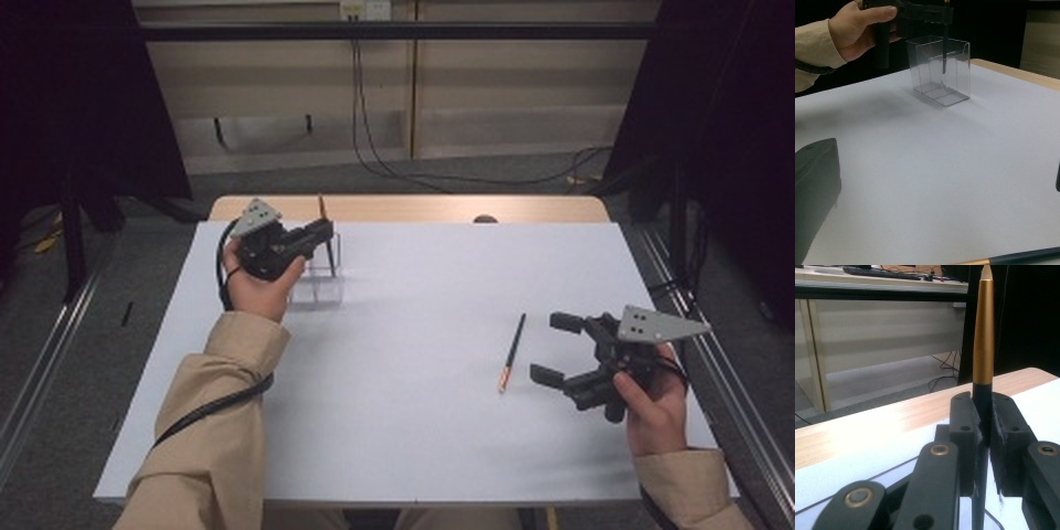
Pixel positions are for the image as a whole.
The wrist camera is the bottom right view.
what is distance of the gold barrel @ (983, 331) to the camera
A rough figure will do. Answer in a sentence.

The distance from the camera to the gold barrel @ (983, 331) is 92 millimeters.

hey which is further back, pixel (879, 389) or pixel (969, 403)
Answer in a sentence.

When pixel (879, 389) and pixel (969, 403) are compared by camera distance, the farther is pixel (879, 389).

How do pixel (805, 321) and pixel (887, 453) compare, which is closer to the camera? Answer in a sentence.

Between pixel (805, 321) and pixel (887, 453), the one more in the foreground is pixel (887, 453).

